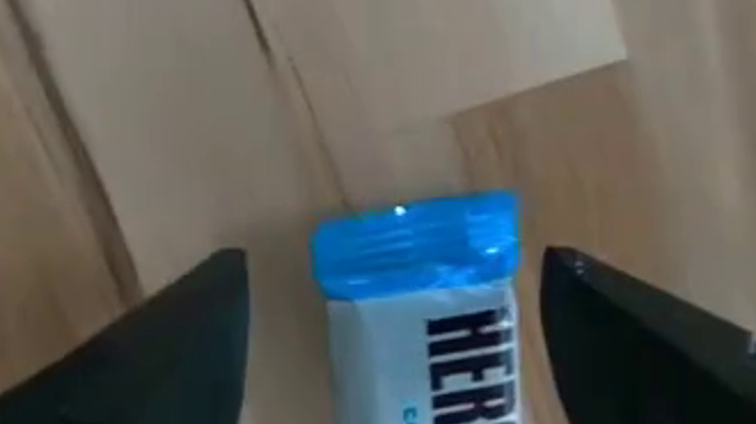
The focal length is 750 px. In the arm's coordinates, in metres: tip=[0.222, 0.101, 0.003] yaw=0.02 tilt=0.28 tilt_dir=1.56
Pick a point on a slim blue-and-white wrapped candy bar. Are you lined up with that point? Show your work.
Slim blue-and-white wrapped candy bar: at (424, 370)
Going straight down, the gripper lands at: (406, 271)
Offset right in the picture ≈ 0.003 m
Offset up in the picture ≈ -0.016 m
Picture right, in the arm's axes = (cos(yaw), sin(yaw)) = (cos(0.02), sin(0.02)) = (1.000, 0.020)
Picture up, in the arm's axes = (-sin(yaw), cos(yaw)) = (-0.020, 1.000)
Move = offset right × picture right + offset up × picture up = 0.003 × (1.000, 0.020) + (-0.016) × (-0.020, 1.000) = (0.003, -0.016) m
Target = tip + move = (0.222, 0.101) + (0.003, -0.016) = (0.225, 0.085) m
Distance to move = √(0.003² + (-0.016)²) = 0.016 m
Lined up (within 0.02 m)? 0.016 < 0.02, so yes
